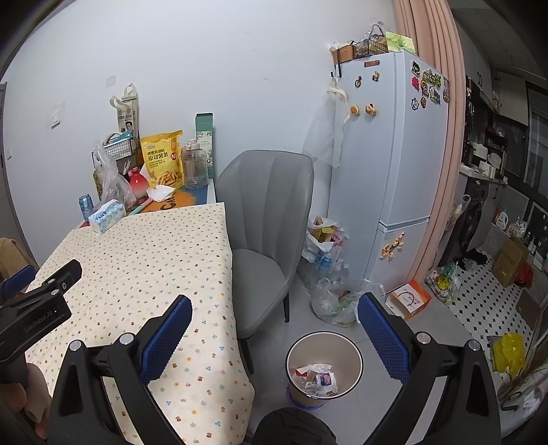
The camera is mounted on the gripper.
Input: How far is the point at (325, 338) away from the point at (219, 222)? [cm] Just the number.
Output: 52.7
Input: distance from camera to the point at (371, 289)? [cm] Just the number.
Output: 98.8
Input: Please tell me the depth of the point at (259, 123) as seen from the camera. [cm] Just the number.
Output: 106.1
